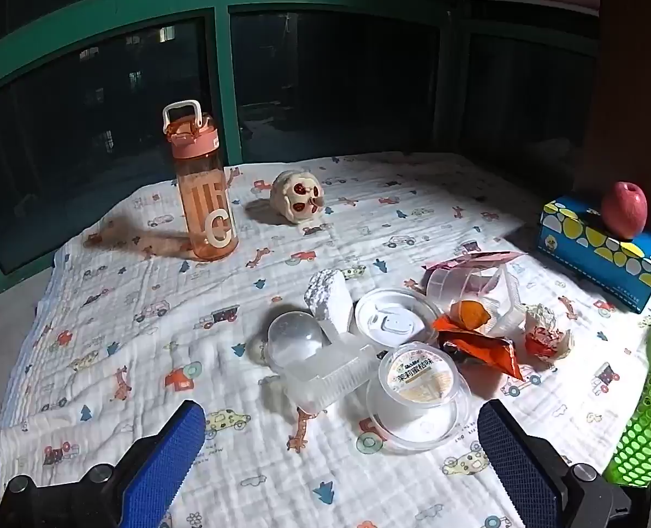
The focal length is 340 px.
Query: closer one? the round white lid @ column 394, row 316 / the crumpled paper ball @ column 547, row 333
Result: crumpled paper ball
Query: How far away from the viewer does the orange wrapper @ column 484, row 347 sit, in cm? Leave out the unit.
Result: 28.8
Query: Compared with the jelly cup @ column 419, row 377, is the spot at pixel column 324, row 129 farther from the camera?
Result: Yes.
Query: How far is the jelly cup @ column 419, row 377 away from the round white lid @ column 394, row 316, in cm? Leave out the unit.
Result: 10.7
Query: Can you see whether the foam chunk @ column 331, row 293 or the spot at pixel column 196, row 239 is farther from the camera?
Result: spot at pixel column 196, row 239
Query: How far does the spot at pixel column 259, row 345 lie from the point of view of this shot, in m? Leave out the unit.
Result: 0.349
